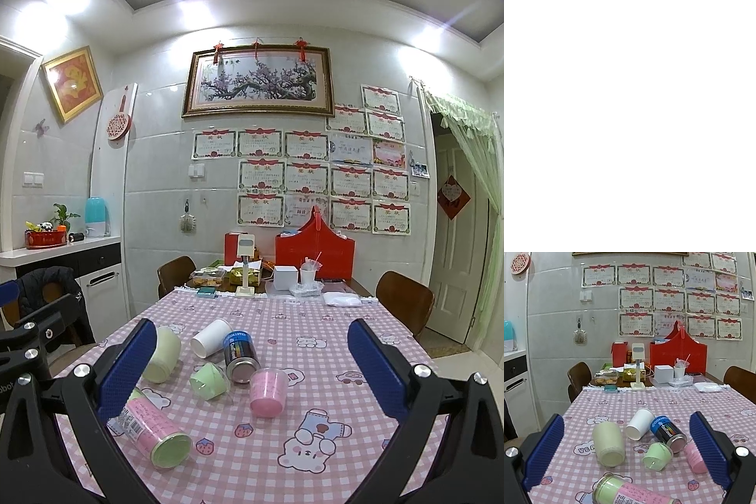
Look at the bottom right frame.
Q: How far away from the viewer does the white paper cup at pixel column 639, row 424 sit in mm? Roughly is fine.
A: About 494 millimetres
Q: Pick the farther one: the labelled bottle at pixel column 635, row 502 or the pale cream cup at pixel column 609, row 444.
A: The pale cream cup
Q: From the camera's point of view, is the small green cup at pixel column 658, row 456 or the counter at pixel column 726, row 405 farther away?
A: The counter
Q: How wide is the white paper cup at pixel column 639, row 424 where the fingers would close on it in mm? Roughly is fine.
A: About 62 millimetres
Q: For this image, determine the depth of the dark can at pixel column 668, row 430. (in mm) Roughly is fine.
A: About 436 millimetres
